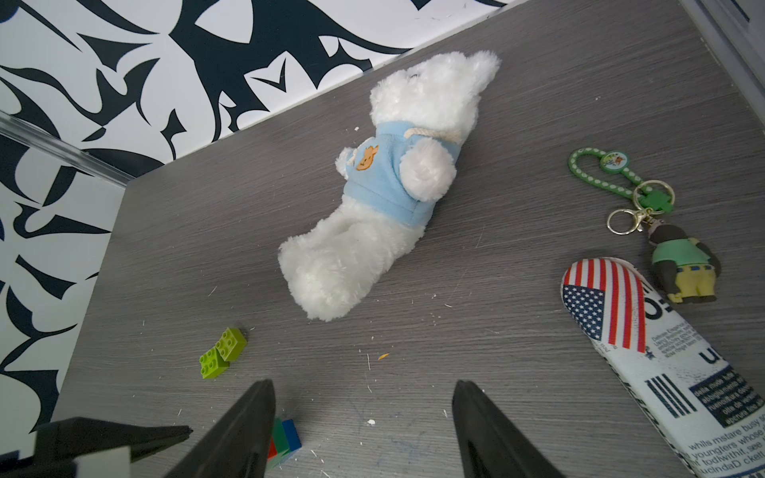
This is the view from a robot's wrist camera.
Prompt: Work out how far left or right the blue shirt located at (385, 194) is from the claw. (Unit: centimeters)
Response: 1.4 centimeters to the right

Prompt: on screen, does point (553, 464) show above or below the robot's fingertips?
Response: below

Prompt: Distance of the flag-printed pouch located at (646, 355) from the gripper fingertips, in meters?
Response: ~0.230 meters

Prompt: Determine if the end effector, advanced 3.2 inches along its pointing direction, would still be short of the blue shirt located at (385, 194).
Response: yes

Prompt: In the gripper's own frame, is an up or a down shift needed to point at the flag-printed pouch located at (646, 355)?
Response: down

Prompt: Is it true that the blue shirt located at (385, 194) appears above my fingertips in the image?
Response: yes

